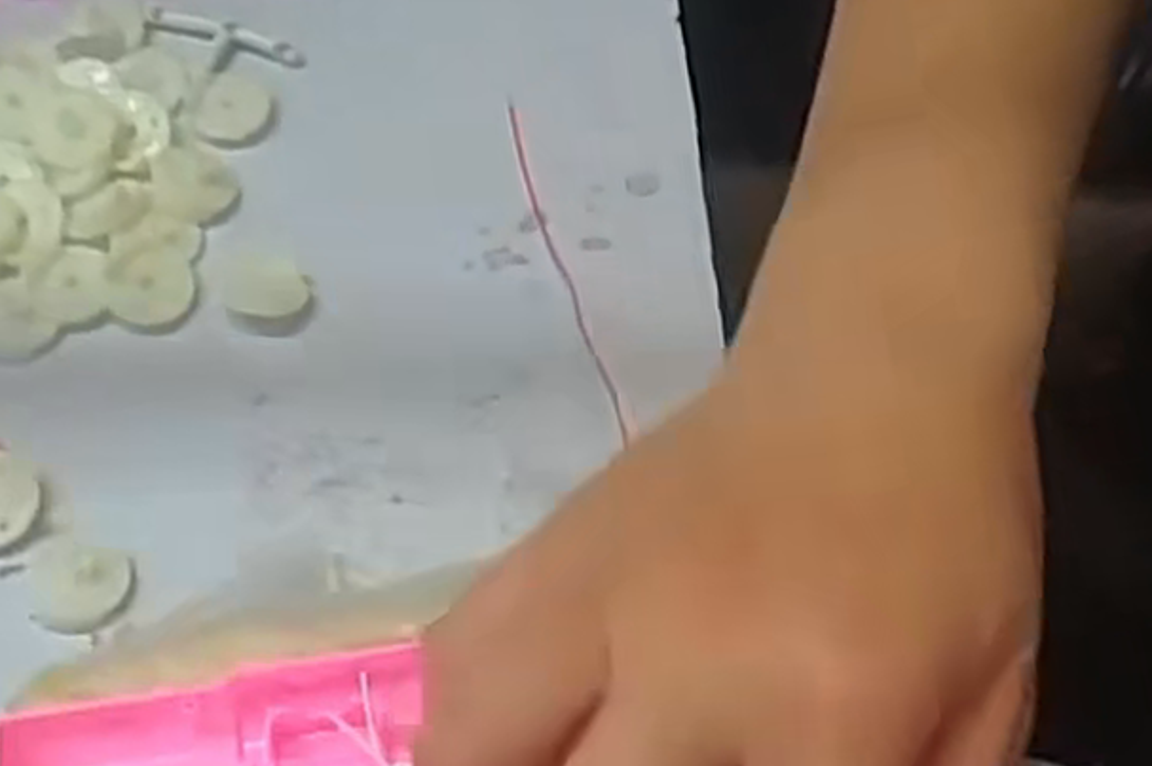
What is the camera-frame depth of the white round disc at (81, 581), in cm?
34.2
